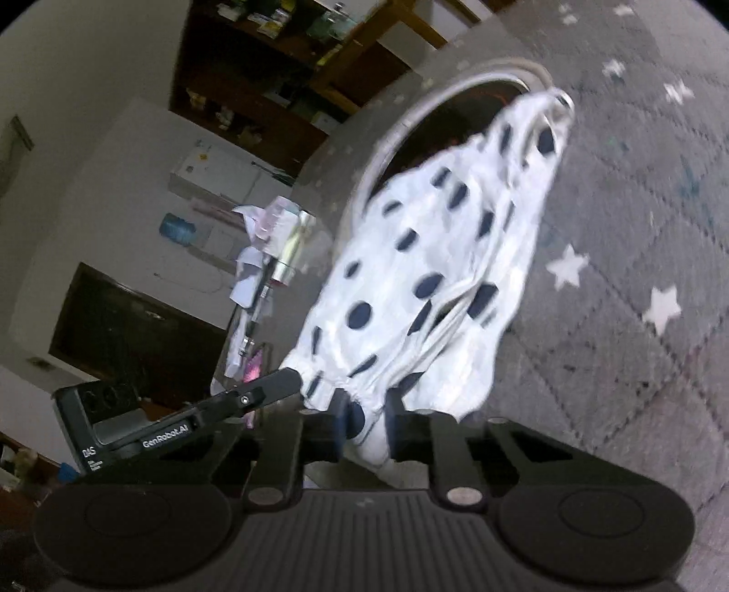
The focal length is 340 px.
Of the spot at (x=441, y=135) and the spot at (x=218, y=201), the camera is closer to the spot at (x=441, y=135).
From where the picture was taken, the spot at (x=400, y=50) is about 6.2 ft away.
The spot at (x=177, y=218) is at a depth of 10.7 ft.
